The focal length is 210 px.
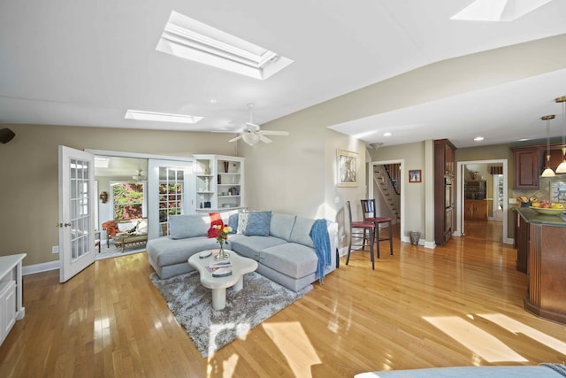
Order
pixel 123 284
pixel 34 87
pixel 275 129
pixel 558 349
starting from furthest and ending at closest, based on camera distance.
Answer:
pixel 275 129
pixel 123 284
pixel 34 87
pixel 558 349

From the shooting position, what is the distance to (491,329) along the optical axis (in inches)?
82.3

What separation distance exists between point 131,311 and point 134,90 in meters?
2.68

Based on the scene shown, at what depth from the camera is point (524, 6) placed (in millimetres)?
1704

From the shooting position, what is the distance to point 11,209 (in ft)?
11.6

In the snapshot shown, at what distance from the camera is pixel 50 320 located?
228 centimetres

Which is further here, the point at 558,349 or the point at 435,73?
the point at 435,73

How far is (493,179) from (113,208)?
13.3 m

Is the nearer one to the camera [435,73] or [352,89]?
[435,73]

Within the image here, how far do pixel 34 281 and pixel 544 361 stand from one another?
19.8 ft

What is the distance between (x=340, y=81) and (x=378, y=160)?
3.50 m

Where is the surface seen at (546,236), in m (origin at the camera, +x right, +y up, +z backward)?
(2.81, -0.51, -2.29)

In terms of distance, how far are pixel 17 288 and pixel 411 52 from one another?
498 cm

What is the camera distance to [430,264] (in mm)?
3791

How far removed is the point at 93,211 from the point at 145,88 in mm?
2748

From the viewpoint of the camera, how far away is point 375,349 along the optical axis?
6.08 ft

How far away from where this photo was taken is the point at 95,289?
9.78 feet

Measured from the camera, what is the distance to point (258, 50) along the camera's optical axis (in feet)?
8.13

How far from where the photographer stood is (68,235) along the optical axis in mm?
3262

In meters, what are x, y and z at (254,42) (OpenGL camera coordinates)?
(-0.28, 1.41, -2.06)

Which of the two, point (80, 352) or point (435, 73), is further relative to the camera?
point (435, 73)

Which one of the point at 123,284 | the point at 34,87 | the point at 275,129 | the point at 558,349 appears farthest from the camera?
the point at 275,129

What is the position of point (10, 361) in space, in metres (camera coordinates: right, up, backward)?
(-2.22, -1.40, -1.74)
